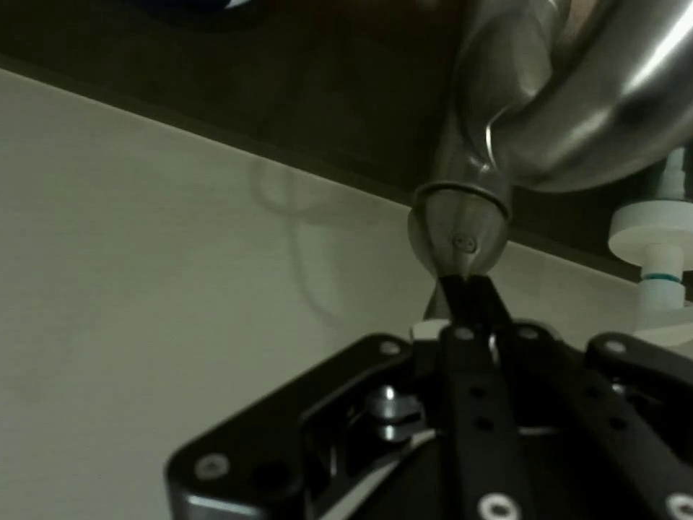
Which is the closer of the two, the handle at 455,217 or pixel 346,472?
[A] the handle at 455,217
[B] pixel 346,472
B

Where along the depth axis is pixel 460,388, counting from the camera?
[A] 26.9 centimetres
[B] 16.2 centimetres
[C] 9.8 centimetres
C

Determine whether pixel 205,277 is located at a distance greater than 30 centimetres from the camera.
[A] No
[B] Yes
B

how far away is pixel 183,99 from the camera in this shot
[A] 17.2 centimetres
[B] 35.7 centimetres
B

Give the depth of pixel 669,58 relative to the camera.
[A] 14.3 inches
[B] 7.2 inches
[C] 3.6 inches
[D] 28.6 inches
C

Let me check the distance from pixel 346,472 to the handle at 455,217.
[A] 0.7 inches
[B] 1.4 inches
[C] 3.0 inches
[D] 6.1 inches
D

